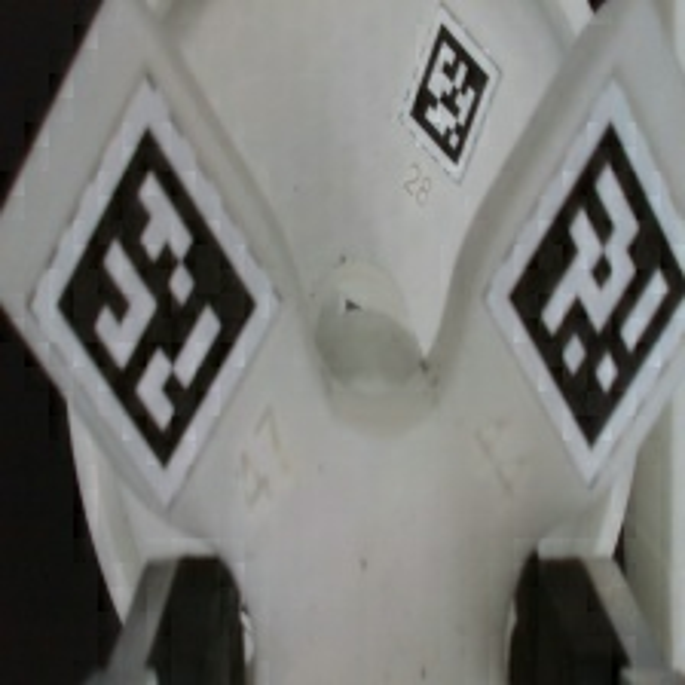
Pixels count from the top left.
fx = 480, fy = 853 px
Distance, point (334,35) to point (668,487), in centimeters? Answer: ~14.5 centimeters
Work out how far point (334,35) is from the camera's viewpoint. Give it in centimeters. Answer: ~16.8 centimeters
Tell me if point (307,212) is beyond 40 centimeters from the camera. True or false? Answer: False
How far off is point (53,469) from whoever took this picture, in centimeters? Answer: ~19.0 centimeters
